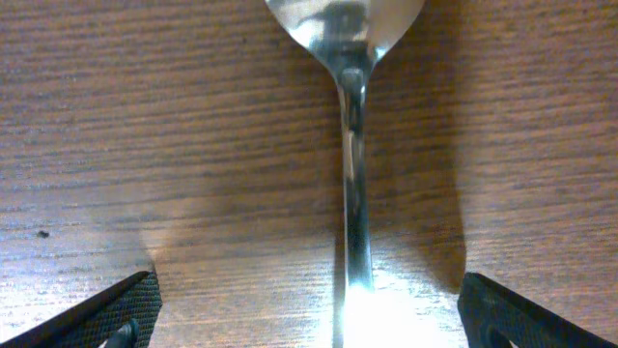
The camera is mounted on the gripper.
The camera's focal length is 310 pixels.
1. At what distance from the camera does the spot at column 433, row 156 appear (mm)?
90 mm
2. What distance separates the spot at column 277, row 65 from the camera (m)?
0.084 m
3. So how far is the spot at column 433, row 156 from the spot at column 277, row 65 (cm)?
5.1 cm
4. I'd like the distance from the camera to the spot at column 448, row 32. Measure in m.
0.083 m
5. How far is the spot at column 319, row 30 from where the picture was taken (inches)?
2.9 in
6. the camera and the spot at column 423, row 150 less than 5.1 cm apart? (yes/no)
No
